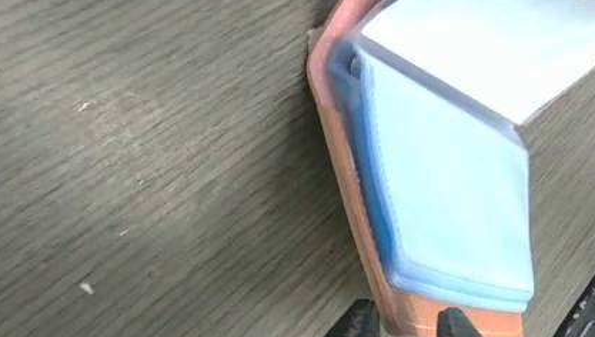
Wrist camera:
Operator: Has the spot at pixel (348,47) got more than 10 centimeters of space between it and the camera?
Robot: yes
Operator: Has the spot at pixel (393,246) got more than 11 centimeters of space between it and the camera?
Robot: yes
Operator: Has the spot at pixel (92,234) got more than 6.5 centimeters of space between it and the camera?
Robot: yes
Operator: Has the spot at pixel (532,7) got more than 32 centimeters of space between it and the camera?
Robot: no
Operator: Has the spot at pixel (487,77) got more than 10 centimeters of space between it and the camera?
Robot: yes
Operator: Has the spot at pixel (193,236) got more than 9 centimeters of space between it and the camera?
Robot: yes
